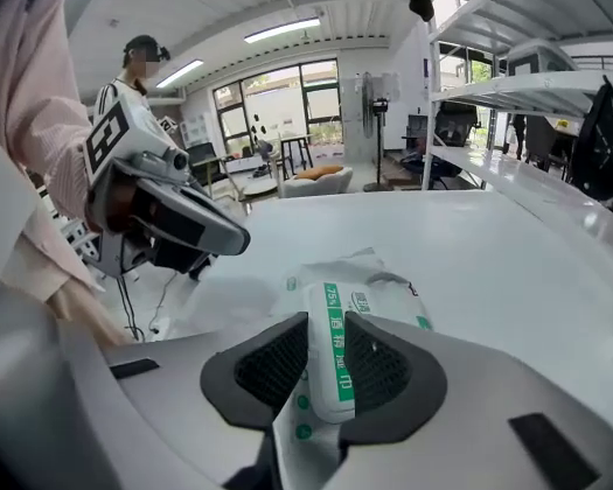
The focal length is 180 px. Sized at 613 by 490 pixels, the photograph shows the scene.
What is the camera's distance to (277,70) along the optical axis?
312.8cm

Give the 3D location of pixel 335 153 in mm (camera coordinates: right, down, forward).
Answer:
(653, -2136, 3736)

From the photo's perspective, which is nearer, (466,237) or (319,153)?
(466,237)

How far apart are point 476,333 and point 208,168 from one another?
2747 mm

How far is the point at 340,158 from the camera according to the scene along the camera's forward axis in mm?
3730

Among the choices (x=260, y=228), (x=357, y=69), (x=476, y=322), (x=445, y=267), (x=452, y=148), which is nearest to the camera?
(x=476, y=322)

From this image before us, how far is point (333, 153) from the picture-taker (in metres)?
3.745

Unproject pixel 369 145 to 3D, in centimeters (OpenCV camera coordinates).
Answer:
(135.8, -219.5, 335.0)

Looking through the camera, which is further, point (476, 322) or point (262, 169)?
point (262, 169)

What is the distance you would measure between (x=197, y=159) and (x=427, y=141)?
2746mm

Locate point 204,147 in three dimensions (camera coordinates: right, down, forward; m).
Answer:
(-1.535, -1.396, 2.225)

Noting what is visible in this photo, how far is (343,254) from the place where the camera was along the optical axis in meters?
0.239

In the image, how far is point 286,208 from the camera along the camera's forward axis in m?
0.391

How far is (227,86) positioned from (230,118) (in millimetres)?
871

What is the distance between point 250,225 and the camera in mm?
354

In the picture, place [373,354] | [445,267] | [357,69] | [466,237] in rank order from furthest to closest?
[357,69] > [466,237] > [445,267] > [373,354]

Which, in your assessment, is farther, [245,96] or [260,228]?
[245,96]

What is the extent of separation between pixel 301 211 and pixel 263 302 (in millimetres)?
219

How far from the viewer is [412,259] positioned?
0.207m

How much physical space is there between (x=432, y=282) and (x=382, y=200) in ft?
0.765

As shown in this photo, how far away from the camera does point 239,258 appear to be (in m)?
0.270

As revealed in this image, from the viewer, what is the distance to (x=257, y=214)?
395 mm

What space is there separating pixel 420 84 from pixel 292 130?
3.233m
